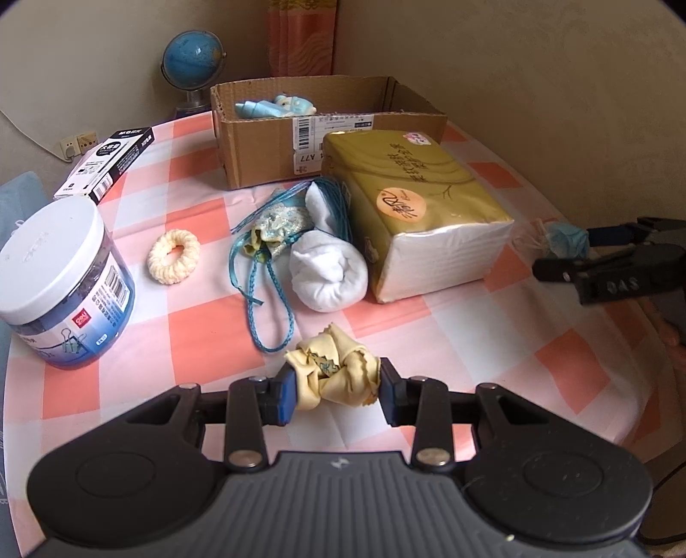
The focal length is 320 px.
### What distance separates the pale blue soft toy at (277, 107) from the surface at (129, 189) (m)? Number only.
0.181

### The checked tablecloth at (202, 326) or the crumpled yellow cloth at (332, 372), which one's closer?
crumpled yellow cloth

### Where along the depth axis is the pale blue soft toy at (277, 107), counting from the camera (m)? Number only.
0.251

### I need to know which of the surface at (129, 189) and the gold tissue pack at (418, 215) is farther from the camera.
surface at (129, 189)

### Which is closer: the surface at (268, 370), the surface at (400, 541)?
surface at (400, 541)

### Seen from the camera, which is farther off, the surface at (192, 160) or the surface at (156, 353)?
surface at (192, 160)

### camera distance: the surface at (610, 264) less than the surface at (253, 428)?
no

